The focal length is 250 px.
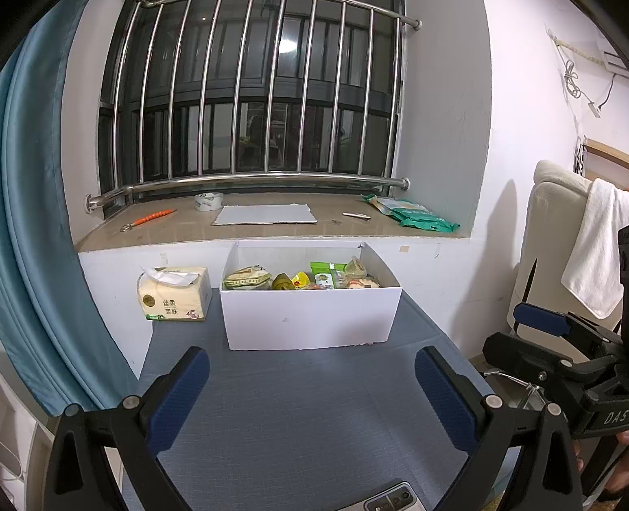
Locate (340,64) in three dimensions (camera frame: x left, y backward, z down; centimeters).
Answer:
(-10.3, -77.4, -75.8)

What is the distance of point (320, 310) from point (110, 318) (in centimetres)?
60.3

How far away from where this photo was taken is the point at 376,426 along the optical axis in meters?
0.269

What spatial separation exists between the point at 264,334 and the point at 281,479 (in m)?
0.226

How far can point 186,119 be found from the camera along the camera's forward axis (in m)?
0.769

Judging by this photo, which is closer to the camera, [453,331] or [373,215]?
[373,215]

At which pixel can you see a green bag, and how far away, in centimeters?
[412,214], 74.5 centimeters

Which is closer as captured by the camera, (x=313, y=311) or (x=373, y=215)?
(x=313, y=311)

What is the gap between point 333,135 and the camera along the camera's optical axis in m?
0.890

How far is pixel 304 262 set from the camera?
0.559 m

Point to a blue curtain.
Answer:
(30, 222)

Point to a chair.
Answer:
(563, 246)

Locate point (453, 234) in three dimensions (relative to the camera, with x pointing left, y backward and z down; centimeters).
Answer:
(-44.7, -72.2, -7.4)

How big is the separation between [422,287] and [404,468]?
0.603m

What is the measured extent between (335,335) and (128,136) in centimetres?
104.6

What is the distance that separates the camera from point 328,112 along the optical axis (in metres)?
0.917

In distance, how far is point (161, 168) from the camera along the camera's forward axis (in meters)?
0.806

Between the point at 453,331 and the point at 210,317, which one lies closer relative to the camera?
the point at 210,317

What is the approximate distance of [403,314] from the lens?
0.514 metres

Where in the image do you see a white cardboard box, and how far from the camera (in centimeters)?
(311, 319), 37.8 centimeters

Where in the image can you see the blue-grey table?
(311, 421)

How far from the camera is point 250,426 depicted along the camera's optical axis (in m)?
0.258

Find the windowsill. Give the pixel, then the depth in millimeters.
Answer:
(274,226), 621 millimeters
